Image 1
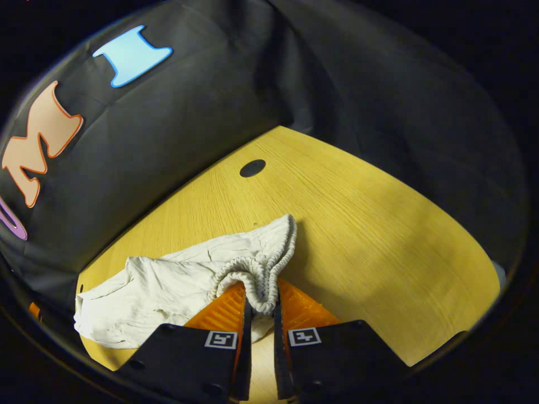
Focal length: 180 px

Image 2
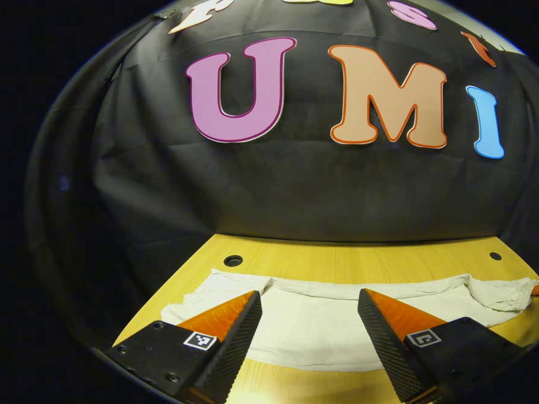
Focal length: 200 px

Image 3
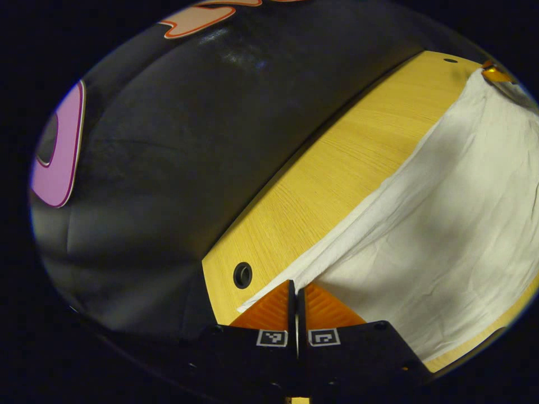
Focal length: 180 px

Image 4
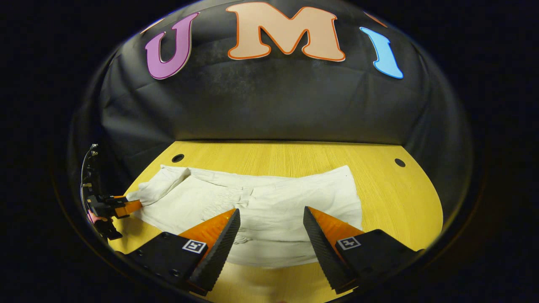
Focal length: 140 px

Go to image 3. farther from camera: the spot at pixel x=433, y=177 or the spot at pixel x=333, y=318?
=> the spot at pixel x=433, y=177
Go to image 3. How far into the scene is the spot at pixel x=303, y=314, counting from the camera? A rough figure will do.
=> 80mm
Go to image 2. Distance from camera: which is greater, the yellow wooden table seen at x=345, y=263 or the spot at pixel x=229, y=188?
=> the spot at pixel x=229, y=188
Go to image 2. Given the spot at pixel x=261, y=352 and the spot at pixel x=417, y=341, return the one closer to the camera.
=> the spot at pixel x=417, y=341
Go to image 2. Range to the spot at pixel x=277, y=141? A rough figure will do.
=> 443mm
